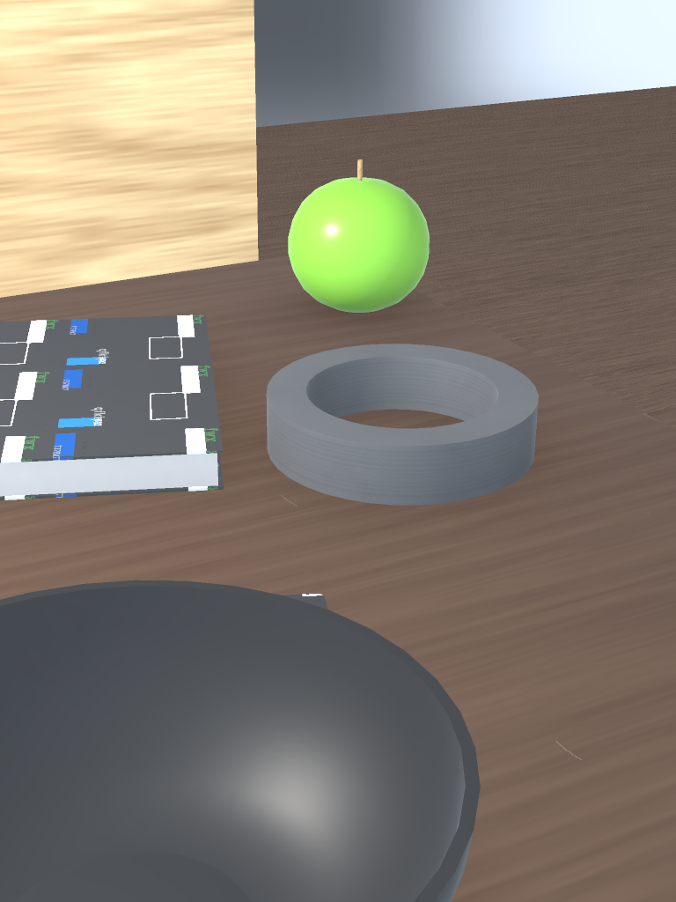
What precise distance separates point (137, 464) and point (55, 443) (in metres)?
0.033

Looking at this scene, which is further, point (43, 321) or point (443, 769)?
point (43, 321)

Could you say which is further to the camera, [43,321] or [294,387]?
[43,321]

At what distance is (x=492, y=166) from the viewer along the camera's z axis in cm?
470.8

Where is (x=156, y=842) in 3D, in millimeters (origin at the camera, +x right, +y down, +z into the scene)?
(-44, 95, 338)

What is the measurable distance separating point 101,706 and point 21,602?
3.4 centimetres

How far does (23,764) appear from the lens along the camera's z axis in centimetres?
34.6

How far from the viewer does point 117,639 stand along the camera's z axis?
357 mm

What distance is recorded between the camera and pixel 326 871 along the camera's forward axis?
1.056 ft

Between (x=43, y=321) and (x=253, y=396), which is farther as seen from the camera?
(x=43, y=321)

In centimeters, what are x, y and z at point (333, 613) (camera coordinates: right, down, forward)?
(-0.1, 4.0, 34.3)

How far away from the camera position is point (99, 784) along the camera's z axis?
13.73 inches

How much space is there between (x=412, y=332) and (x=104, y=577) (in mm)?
269

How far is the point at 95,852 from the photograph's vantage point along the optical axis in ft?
1.099

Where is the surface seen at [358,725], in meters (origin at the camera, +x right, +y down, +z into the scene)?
(0.005, 0.066, 0.336)

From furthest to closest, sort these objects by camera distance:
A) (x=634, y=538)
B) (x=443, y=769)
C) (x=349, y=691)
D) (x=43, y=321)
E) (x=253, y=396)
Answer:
1. (x=43, y=321)
2. (x=253, y=396)
3. (x=634, y=538)
4. (x=349, y=691)
5. (x=443, y=769)

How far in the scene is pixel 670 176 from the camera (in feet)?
15.088

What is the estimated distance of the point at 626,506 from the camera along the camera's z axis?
515 mm

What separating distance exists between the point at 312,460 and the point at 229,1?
0.458 metres

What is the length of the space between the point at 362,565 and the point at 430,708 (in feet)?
0.529

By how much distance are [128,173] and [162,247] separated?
54 millimetres

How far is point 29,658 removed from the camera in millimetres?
351

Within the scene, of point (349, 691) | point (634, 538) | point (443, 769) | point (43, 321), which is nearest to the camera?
point (443, 769)
